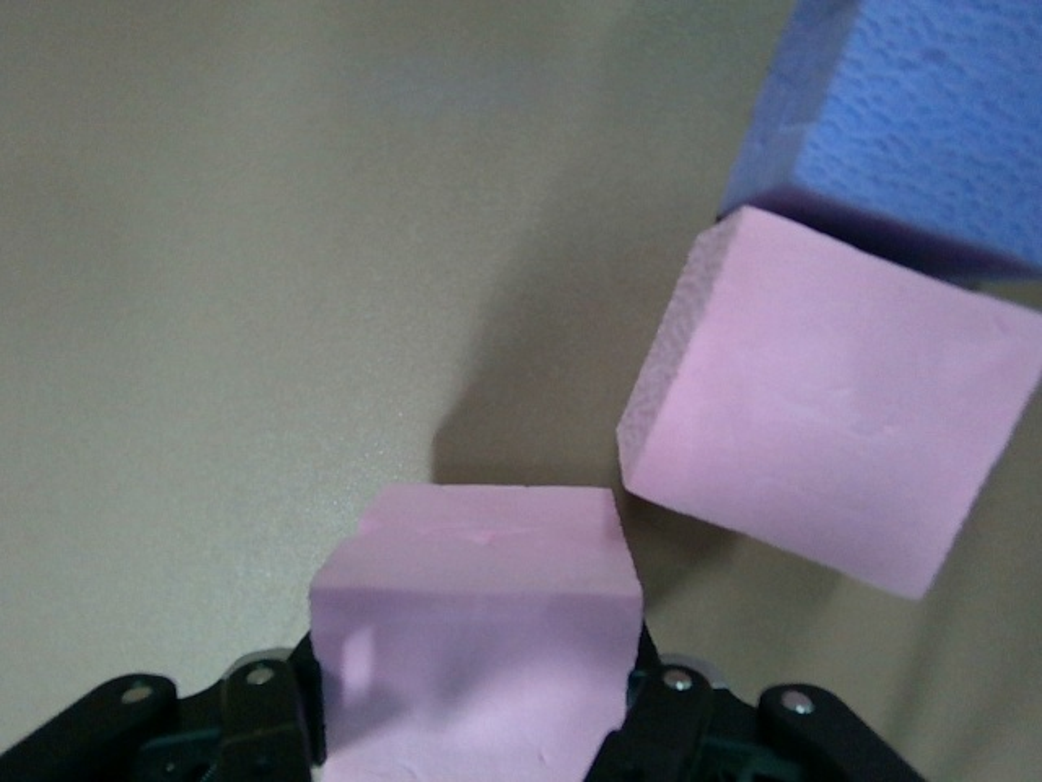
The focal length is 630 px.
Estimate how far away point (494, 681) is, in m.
0.119
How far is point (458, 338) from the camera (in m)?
0.183
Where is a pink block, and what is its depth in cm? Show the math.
Location: (831, 398)
Edges: (775, 543), (881, 261)
Apparent span = sqrt((881 - 775)^2 + (543 - 261)^2) = 301 px
Physical span ≈ 5.7 cm
Depth = focal length * physical span / apparent span = 630 * 5.7 / 301 = 11.9 cm
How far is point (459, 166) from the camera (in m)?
0.175
